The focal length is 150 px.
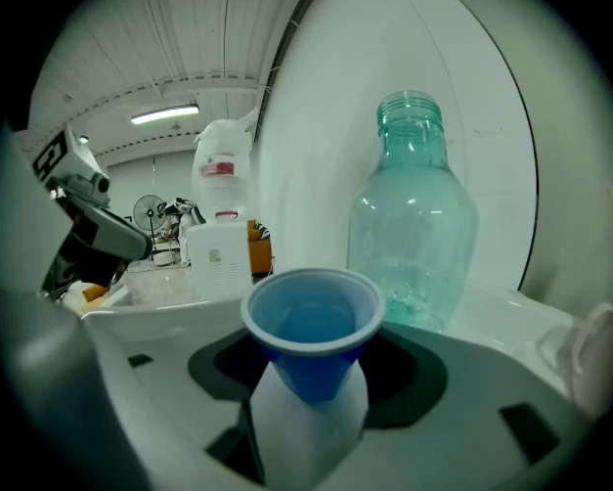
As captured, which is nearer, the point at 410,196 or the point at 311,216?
the point at 410,196

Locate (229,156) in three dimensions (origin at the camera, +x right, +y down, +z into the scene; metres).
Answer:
(-0.365, -0.413, 0.585)

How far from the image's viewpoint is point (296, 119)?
0.70 meters

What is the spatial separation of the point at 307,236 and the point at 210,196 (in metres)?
0.50

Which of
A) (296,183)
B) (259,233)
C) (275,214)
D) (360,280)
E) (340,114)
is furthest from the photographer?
(259,233)

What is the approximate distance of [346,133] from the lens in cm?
35.1

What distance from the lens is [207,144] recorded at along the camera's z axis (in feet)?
1.75

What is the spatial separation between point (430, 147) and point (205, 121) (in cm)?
447.2

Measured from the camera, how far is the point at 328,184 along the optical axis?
476 millimetres

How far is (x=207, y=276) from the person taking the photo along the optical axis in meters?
0.63

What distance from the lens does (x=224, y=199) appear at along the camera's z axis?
630 mm

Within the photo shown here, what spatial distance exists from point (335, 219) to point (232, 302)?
14.77 inches

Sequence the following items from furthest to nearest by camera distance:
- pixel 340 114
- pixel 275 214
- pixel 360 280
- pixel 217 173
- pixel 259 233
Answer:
pixel 259 233
pixel 275 214
pixel 217 173
pixel 340 114
pixel 360 280

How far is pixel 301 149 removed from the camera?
0.67m

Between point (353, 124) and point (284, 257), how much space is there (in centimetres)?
99.2

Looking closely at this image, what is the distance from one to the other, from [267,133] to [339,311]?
7.906ft

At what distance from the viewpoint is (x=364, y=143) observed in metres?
0.30

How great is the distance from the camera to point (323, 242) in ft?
1.80

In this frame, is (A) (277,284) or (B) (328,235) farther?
(B) (328,235)

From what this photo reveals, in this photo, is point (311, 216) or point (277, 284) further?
point (311, 216)

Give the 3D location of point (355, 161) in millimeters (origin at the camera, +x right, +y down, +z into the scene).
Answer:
(126, -218, 340)

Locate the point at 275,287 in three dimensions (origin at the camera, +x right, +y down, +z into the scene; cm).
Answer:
(-2.1, 2.8, 9.5)

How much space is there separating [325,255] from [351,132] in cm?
41.0
